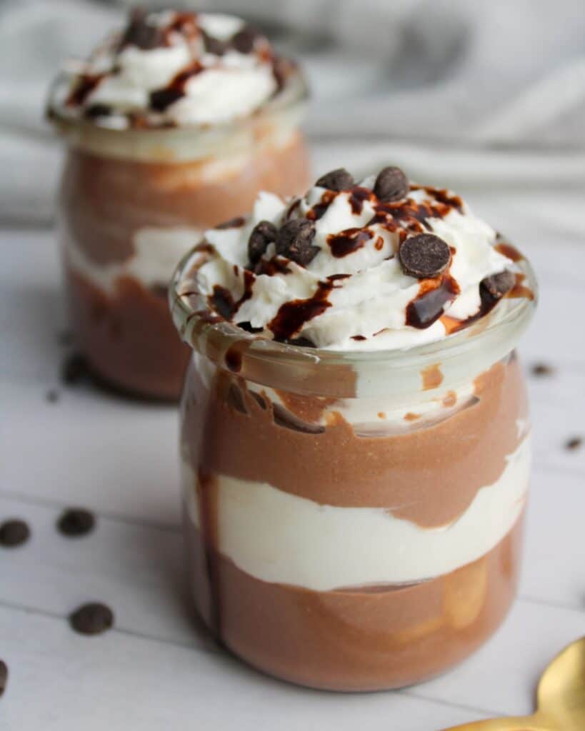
> From this vantage point, how far off is the layered dessert in jar located at x=353, y=430?
approximately 30.6 cm
> From this vantage point, how far off is the chocolate chip located at x=424, y=255?
approximately 30.7 cm
> Depth estimate for the spot at pixel x=316, y=561, please.
approximately 31.4 cm
> Estimate the distance from the camera to the spot at pixel x=313, y=431.
approximately 30.8 cm
> From where this photo was taken, how far away is the spot at pixel x=305, y=515?
approximately 31.1 cm
